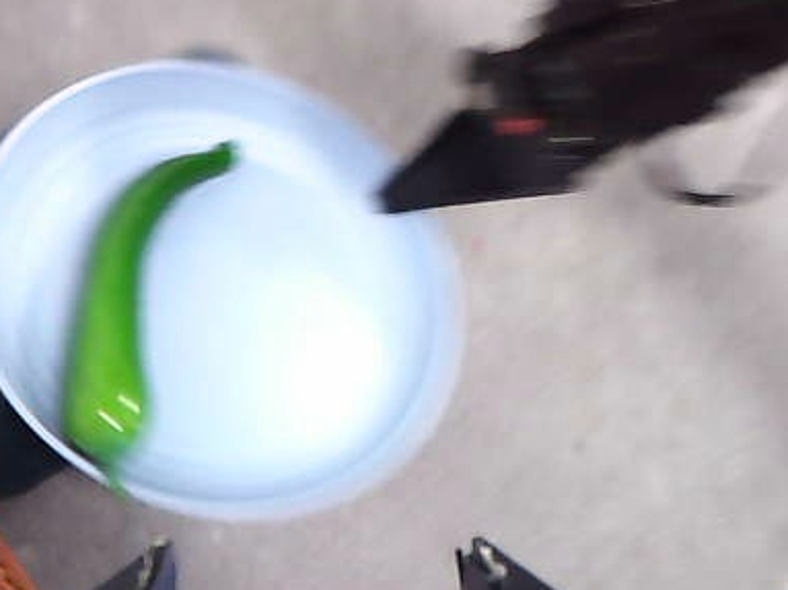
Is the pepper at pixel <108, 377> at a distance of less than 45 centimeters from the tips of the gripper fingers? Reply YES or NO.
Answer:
YES
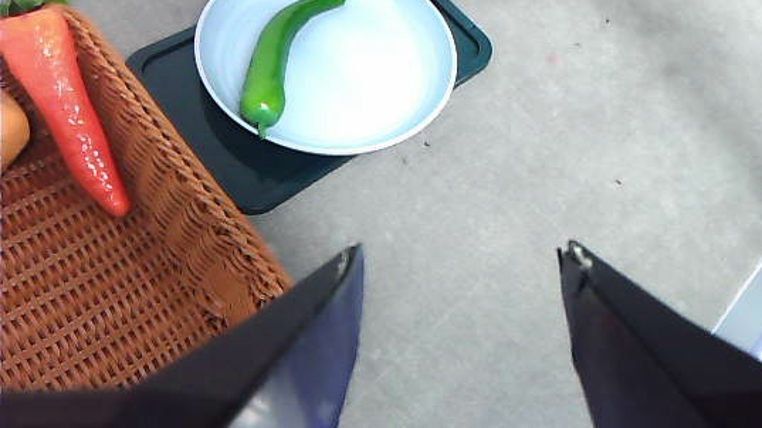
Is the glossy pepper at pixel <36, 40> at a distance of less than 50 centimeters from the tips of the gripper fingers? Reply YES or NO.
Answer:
YES
